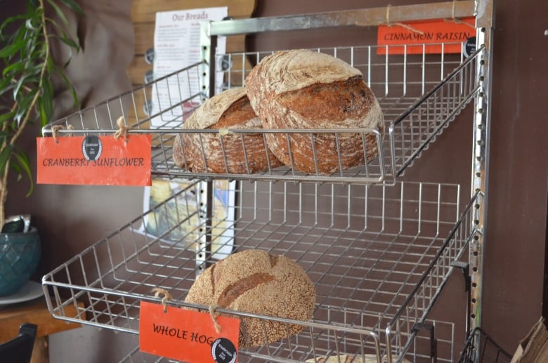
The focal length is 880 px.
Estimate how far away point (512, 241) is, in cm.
178.1
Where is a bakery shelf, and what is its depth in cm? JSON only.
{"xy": [387, 75], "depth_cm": 184.7}
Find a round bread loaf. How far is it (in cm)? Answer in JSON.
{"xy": [315, 107], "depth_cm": 136.5}
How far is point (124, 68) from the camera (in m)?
2.389
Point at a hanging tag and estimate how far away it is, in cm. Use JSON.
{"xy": [94, 160], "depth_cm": 144.2}
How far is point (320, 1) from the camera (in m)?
2.021
